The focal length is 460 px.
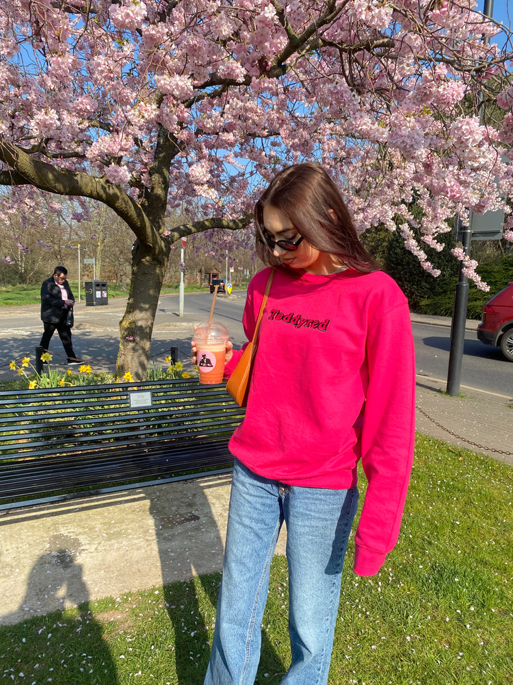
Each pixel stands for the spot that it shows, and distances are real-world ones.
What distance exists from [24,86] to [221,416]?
346 cm

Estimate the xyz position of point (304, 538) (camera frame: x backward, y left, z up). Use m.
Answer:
(-1.45, -0.15, -0.62)

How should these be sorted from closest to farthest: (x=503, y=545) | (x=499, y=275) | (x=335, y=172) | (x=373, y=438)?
(x=373, y=438) < (x=503, y=545) < (x=335, y=172) < (x=499, y=275)

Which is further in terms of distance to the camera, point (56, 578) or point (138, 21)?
point (138, 21)

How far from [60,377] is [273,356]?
16.7 ft

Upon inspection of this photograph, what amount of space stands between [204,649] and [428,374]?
7984mm

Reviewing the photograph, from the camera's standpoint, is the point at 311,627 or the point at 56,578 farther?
the point at 56,578

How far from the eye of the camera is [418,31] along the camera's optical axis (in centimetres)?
322

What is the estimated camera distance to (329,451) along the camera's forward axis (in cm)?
142

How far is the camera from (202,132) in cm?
634

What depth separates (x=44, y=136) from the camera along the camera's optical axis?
13.1 feet

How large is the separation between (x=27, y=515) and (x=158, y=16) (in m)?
4.58

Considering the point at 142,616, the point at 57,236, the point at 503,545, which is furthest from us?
the point at 57,236

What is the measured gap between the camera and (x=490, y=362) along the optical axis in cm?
1065

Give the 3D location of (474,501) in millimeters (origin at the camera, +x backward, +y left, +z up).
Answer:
(-3766, -1785, -1303)

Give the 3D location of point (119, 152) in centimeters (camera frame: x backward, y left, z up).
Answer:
(-455, 136, 188)

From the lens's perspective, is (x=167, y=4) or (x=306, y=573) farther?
(x=167, y=4)

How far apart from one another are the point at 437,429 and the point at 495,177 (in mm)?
3303

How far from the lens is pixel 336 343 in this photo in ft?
4.59

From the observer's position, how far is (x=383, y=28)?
3.40 m

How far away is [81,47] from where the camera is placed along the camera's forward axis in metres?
4.77

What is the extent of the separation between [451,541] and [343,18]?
4.35m

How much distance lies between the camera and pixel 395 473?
52.3 inches
